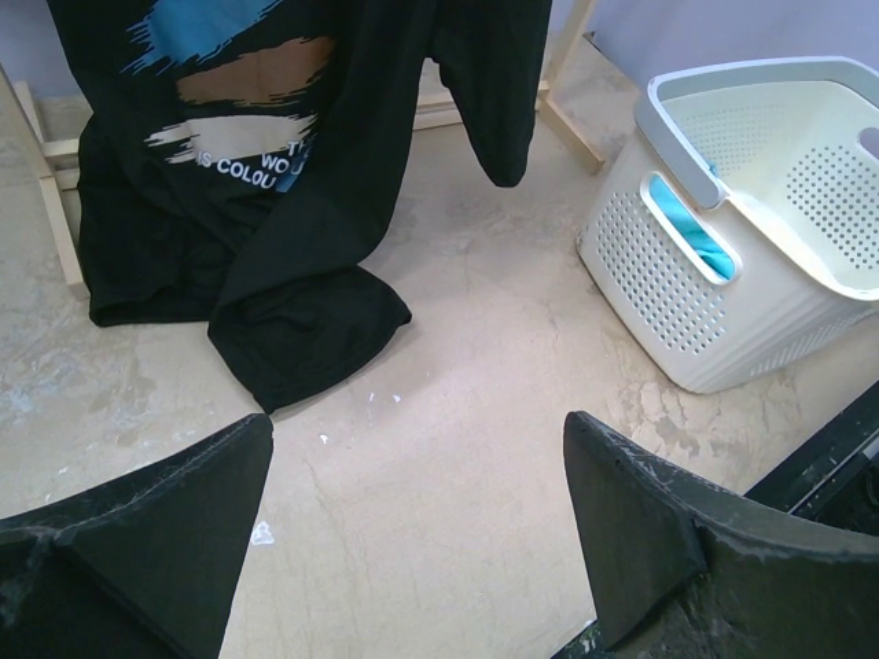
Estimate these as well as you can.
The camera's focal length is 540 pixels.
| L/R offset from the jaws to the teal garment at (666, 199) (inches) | right 8.3 |
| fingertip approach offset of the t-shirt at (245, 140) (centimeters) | 34.8 |
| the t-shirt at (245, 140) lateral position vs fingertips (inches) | left 6.4 |
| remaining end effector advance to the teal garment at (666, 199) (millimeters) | 331 |
